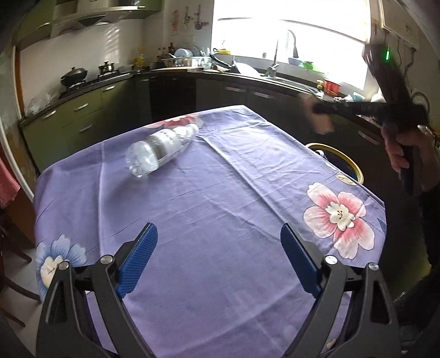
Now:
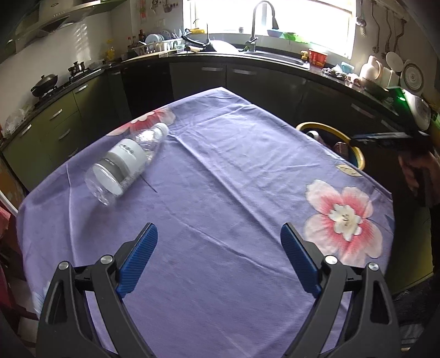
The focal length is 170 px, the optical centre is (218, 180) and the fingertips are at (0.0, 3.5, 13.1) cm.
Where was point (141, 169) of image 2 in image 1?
[175, 155]
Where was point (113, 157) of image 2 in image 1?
[155, 139]
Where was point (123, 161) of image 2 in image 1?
[163, 143]
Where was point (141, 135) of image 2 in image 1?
[175, 130]
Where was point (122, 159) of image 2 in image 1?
[163, 142]
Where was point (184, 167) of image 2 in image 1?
[209, 160]
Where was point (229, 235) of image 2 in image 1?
[243, 209]
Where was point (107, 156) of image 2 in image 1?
[149, 137]
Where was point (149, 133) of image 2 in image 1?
[183, 130]
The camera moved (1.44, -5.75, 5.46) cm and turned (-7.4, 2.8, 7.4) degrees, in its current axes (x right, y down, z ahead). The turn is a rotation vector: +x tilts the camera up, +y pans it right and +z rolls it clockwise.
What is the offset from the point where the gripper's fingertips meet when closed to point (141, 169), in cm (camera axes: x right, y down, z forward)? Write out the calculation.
Match in image 1: (175, 155)
Lens distortion: small
Corrected for the turn = (175, 155) rotated by (7.4, -2.8, -7.4) degrees = (160, 138)
Disparity in y = 138 - 169 = -31 px
Pixels from centre = 138 - 180 = -42 px
Depth = (focal length × move down - pixels from centre × move ahead) / disparity = (170 × (-5.75) - (-42) × 5.46) / (-31) = (-977.5 - (-229.32)) / (-31) = -748.18 / (-31) = 24.1 cm
Right of the camera ≈ -11.9 cm
Down from the camera ≈ -1.7 cm
From the fingertips = (right, down, depth) - fingertips = (-11.9, -1.7, 24.1) - (0.0, 3.5, 13.1) = (-11.9, -5.2, 11.0) cm
Between the fingers? no
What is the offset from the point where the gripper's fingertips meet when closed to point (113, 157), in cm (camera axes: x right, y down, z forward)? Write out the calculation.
Match in image 1: (155, 139)
Lens distortion: large, but it mostly cancels out here
Corrected for the turn = (155, 139) rotated by (7.4, -2.8, -7.4) degrees = (136, 124)
Disparity in y = 124 - 157 = -33 px
Pixels from centre = 124 - 180 = -56 px
Depth = (focal length × move down - pixels from centre × move ahead) / disparity = (170 × (-5.75) - (-56) × 5.46) / (-33) = (-977.5 - (-305.76)) / (-33) = -671.74 / (-33) = 20.4 cm
Right of the camera ≈ -14.8 cm
Down from the camera ≈ -3.2 cm
From the fingertips = (right, down, depth) - fingertips = (-14.8, -3.2, 20.4) - (0.0, 3.5, 13.1) = (-14.8, -6.7, 7.3) cm
Between the fingers? no
